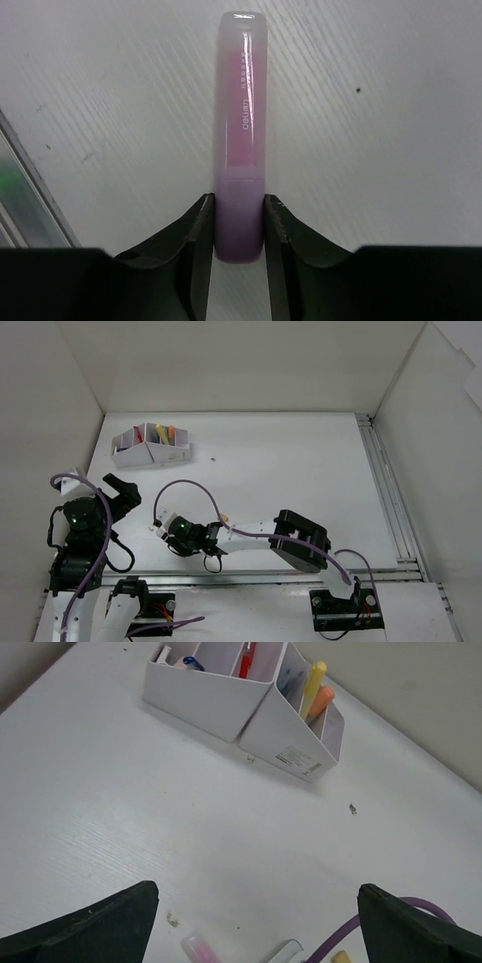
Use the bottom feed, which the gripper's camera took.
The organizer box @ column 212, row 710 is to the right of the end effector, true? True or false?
False

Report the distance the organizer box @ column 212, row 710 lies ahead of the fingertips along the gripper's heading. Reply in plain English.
I'd say 0.351 m.

